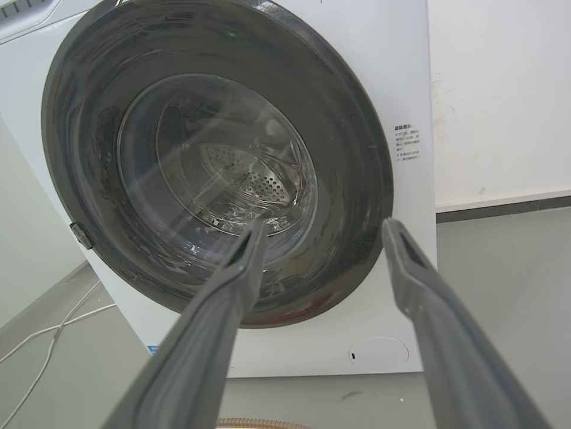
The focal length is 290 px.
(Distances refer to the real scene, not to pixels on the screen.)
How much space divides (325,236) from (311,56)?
0.225 metres

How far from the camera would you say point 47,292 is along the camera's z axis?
1.300 m

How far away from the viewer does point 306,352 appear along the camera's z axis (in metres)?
0.583

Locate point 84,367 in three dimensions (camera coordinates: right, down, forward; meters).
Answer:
(-0.576, 0.440, 0.892)

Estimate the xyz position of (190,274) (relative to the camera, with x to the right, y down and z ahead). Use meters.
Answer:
(-0.157, 0.099, 0.510)

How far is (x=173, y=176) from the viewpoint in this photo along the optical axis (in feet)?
1.618

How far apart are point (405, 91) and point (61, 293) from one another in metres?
1.581

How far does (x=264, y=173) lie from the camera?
464mm

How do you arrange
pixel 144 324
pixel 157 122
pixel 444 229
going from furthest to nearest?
1. pixel 444 229
2. pixel 144 324
3. pixel 157 122

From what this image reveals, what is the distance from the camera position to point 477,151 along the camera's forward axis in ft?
2.623

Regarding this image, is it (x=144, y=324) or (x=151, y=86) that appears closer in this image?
(x=151, y=86)

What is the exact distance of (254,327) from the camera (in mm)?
517

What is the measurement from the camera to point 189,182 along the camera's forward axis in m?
0.501

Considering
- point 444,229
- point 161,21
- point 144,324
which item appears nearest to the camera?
point 161,21

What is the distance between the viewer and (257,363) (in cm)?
64.2

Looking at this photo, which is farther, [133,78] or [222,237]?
[222,237]

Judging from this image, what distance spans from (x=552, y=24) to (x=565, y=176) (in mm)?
422

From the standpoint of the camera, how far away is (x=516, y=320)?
0.582 m

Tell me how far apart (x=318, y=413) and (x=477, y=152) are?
2.607ft

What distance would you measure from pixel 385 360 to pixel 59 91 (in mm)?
659

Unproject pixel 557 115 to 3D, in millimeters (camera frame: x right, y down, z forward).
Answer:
(737, -270, 697)

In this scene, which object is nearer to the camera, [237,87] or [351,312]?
[237,87]

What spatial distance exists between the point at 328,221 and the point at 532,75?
744mm
